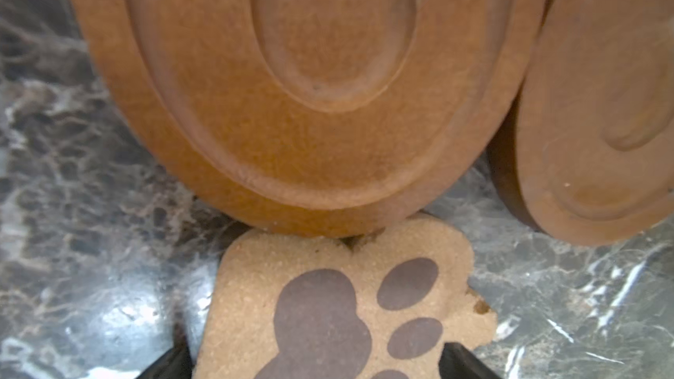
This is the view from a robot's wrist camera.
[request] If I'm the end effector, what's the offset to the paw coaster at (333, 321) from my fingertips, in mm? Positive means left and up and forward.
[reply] (-7, +12, +6)
